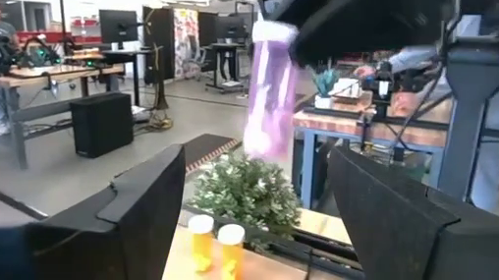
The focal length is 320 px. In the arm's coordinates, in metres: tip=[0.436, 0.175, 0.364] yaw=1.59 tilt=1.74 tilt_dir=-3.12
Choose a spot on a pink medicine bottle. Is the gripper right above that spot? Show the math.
Pink medicine bottle: at (268, 89)
Spot straight below the gripper: (264, 161)
Offset right in the picture ≈ 0.001 m
Offset up in the picture ≈ 0.003 m
Picture right, in the arm's axes = (cos(yaw), sin(yaw)) = (cos(1.59), sin(1.59)) = (-0.019, 1.000)
Picture up, in the arm's axes = (-sin(yaw), cos(yaw)) = (-1.000, -0.019)
Move = offset right × picture right + offset up × picture up = 0.001 × (-0.019, 1.000) + 0.003 × (-1.000, -0.019) = (-0.003, 0.001) m
Target = tip + move = (0.436, 0.175) + (-0.003, 0.001) = (0.433, 0.176) m
Distance to move = √((-0.003)² + 0.001²) = 0.003 m
Lined up (within 0.02 m)? 0.003 < 0.02, so yes
